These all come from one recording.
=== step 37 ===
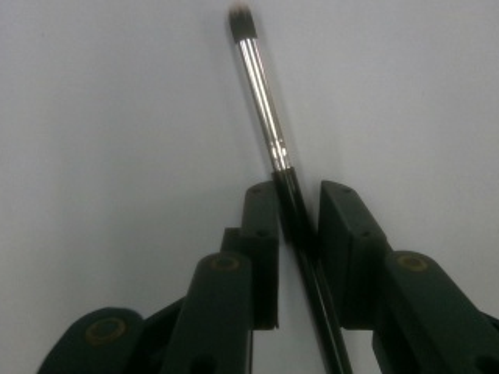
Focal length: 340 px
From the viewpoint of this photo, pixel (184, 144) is 0.109 m away.
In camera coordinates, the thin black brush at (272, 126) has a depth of 0.106 m.
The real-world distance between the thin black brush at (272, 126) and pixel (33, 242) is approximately 0.086 m.
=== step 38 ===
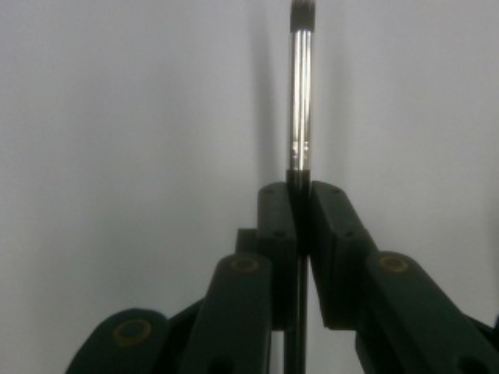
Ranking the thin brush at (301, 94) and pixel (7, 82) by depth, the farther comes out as pixel (7, 82).
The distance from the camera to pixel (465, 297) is 0.131 m.
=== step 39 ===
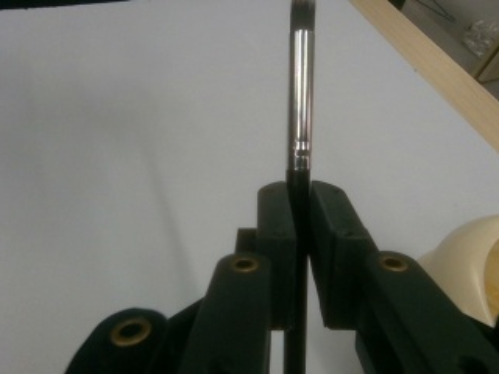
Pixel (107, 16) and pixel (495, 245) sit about 0.393 m from each other.
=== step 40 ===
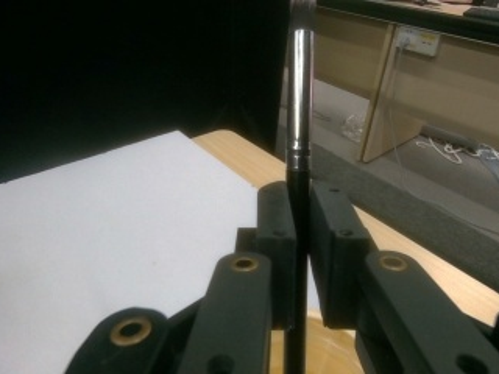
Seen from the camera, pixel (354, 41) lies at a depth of 1.459 m.
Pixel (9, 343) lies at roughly 0.269 m from the camera.
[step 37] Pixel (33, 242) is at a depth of 0.113 m.
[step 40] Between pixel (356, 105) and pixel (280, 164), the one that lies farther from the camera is pixel (356, 105).
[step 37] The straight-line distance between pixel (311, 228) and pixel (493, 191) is 0.062 m.
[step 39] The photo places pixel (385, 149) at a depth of 0.291 m.
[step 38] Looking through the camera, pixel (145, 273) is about 0.130 m away.
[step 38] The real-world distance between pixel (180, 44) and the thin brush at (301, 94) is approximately 0.063 m.
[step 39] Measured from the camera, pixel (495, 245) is 0.135 m away.
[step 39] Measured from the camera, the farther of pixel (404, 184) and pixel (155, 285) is pixel (404, 184).
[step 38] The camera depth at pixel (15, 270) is 0.130 m.
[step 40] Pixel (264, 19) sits 1.061 m from the camera.
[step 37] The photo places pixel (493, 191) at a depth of 0.103 m.
